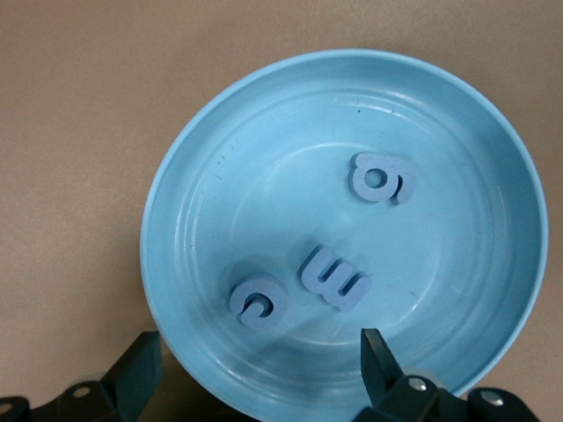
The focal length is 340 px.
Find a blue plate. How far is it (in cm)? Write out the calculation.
Location: (202, 202)
Edge pixels: (142, 281), (541, 188)
Size in pixels = sqrt((541 - 142)^2 + (281 - 188)^2) = 410 px
Actual size ≈ 19.6 cm
Depth = focal length * actual size / size in pixels = 340 * 19.6 / 410 = 16.3 cm
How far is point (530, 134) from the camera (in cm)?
17.7
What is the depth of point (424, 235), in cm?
18.2
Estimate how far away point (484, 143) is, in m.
0.164
